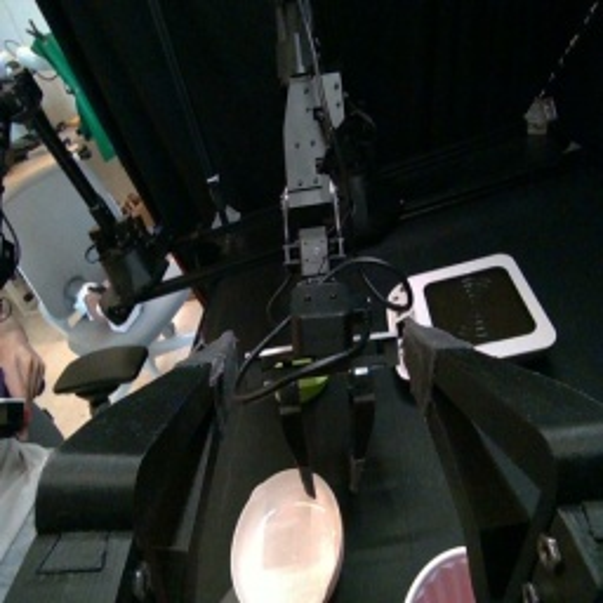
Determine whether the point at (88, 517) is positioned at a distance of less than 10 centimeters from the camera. Yes.
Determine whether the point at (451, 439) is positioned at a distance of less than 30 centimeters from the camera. Yes.
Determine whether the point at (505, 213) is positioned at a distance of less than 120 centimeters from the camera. Yes.
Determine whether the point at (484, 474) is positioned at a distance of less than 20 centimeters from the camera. Yes.
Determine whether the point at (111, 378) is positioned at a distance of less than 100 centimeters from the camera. Yes.
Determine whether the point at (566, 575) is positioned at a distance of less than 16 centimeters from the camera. Yes.
